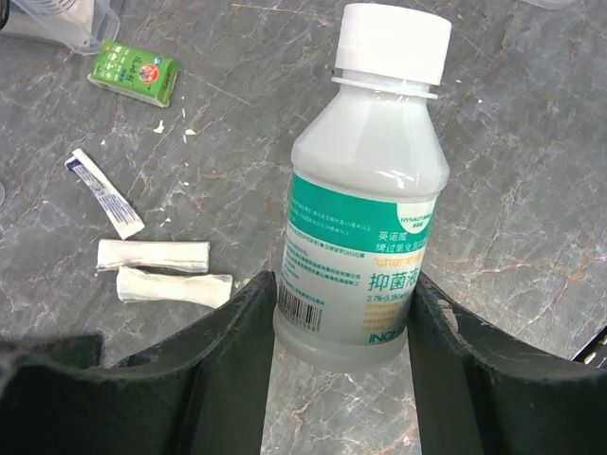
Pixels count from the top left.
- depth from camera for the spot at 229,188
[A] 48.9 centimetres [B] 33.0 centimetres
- [B]
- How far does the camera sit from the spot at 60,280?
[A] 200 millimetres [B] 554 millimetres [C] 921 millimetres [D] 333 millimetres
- [D]
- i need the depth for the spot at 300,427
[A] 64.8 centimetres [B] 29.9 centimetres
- [B]
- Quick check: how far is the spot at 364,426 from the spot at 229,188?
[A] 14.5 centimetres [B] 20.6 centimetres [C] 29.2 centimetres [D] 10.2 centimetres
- [B]
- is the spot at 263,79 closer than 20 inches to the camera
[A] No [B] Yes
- [B]
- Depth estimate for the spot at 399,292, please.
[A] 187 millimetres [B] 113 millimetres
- [B]
